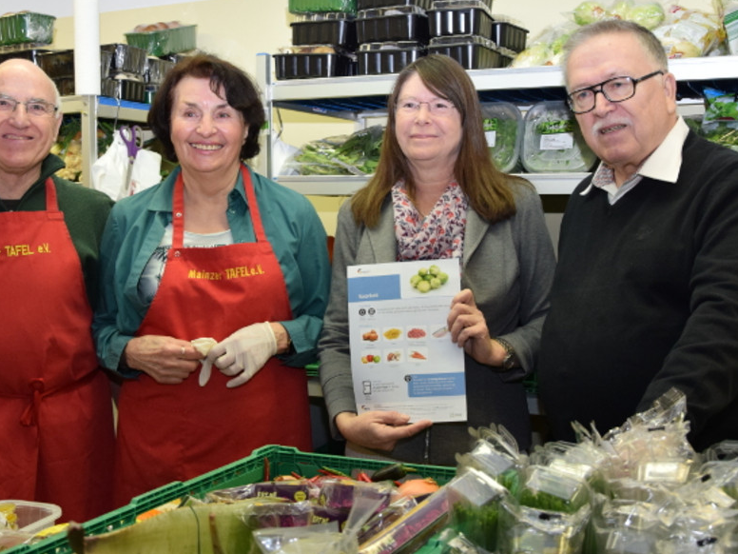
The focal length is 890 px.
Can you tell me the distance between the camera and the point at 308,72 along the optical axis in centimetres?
330

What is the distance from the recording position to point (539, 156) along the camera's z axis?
3017 millimetres

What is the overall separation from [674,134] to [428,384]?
0.82 metres

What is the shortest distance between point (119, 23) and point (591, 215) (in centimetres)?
335

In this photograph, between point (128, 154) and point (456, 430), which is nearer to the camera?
point (456, 430)

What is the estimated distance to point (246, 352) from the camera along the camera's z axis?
228 cm

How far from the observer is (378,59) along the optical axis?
10.5ft

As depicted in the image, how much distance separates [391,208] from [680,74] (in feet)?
3.30

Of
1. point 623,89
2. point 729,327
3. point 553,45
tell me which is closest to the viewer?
point 729,327

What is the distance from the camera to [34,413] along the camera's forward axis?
7.90 feet

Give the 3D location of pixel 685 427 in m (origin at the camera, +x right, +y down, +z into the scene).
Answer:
(0.48, 0.23, 1.37)

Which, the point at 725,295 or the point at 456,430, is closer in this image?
the point at 725,295

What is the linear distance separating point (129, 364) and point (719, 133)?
1.89 meters

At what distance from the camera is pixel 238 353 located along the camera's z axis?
2269 mm

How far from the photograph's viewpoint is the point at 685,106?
3484mm

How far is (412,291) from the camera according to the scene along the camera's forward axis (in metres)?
2.21

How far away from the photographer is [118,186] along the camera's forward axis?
10.5ft

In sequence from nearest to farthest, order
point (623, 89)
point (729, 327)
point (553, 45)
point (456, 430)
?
point (729, 327), point (623, 89), point (456, 430), point (553, 45)

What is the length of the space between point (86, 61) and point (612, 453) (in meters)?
2.51

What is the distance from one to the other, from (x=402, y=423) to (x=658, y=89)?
99 cm

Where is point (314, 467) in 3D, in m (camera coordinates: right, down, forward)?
(-0.11, 0.36, 1.70)

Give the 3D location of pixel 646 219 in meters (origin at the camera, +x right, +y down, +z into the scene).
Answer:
(0.61, -0.13, 1.98)

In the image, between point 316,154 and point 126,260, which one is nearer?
point 126,260
